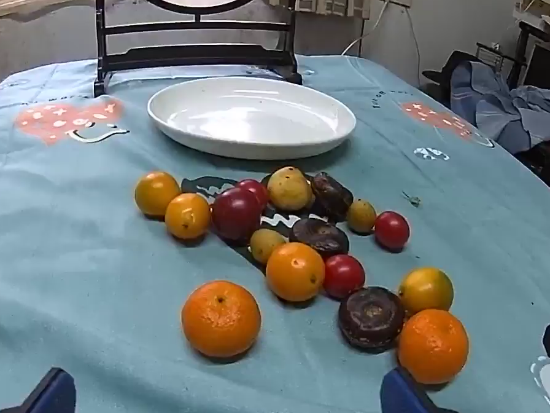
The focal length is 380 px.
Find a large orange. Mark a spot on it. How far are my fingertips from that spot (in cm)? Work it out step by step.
Where the fingertips would meet: pixel (225, 360), depth: about 13.1 cm
Large orange: pixel (296, 270), depth: about 22.9 cm
Forward = object depth - fingertip depth = 22.9 - 13.1 = 9.8 cm
Right of the fingertips: about 4.3 cm
Down from the fingertips: about -3.0 cm
Distance = sqrt(forward^2 + right^2 + down^2) = sqrt(9.8^2 + 4.3^2 + (-3.0)^2) = 11.1 cm
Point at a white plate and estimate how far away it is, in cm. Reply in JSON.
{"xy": [231, 117], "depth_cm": 47.3}
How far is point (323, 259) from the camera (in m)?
0.262
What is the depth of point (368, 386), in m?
0.200
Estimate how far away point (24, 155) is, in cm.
38.4
